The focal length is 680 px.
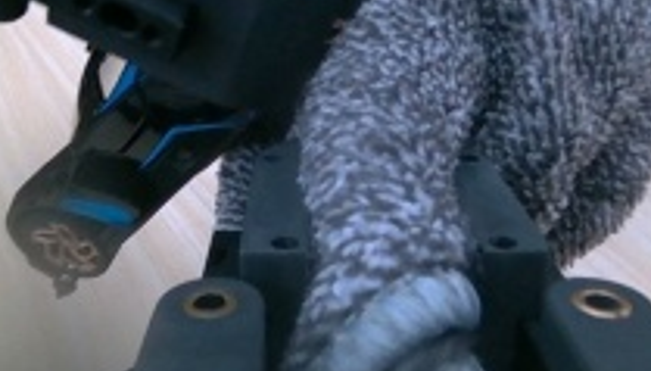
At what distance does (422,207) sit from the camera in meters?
0.076

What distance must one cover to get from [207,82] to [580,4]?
5.6cm

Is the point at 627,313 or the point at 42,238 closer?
the point at 627,313

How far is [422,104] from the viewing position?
3.38 inches

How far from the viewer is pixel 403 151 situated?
8.1 cm

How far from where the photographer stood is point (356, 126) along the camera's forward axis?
0.082 metres

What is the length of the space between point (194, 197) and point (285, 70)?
0.683ft

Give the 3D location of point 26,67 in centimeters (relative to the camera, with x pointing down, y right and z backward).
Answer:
(-7.2, -18.2, -40.3)

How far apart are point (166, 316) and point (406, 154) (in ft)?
0.108

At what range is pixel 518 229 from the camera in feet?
0.263

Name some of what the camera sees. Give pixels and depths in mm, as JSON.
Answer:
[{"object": "cloth", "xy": [490, 141], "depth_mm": 101}]

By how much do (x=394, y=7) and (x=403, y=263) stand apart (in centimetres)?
3.8

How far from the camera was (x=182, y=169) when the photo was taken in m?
0.128

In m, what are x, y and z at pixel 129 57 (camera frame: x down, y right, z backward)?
(-0.019, -0.029, -0.098)

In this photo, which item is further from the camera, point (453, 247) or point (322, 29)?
point (322, 29)

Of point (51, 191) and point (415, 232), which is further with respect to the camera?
point (51, 191)

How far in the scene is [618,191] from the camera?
0.378 feet

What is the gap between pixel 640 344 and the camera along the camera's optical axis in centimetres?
6.6
